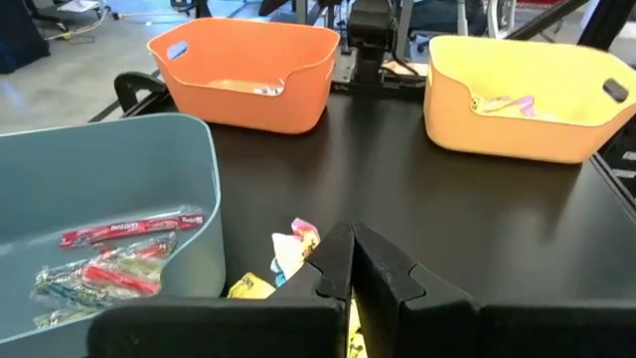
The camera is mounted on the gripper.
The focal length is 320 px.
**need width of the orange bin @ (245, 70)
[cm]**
26.3 cm, roughly.

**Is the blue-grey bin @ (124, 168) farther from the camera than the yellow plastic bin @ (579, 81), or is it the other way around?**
The yellow plastic bin sits farther back.

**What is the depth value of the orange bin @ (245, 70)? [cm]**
Approximately 62.6 cm.

